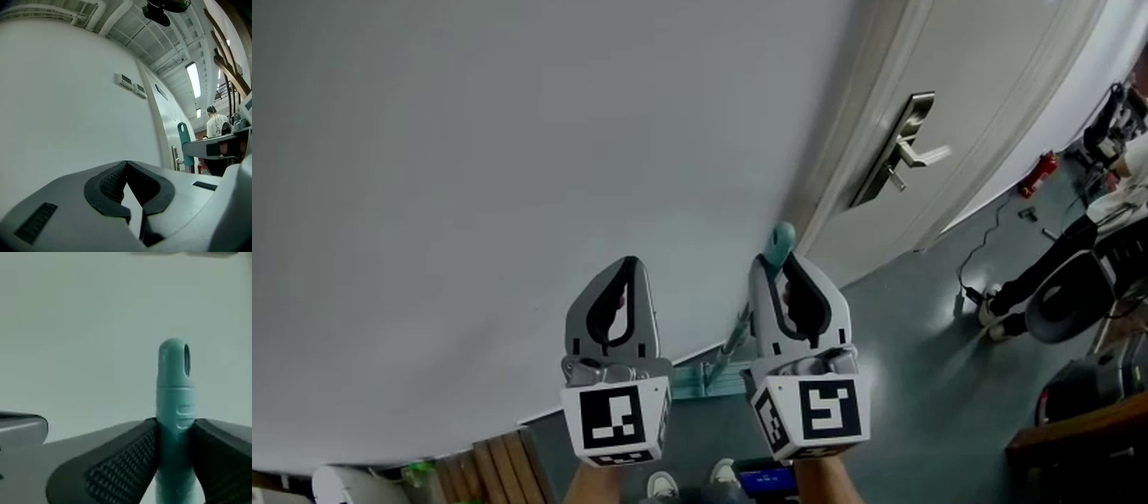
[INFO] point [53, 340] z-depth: 32cm
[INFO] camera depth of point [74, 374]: 30cm
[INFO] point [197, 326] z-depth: 27cm
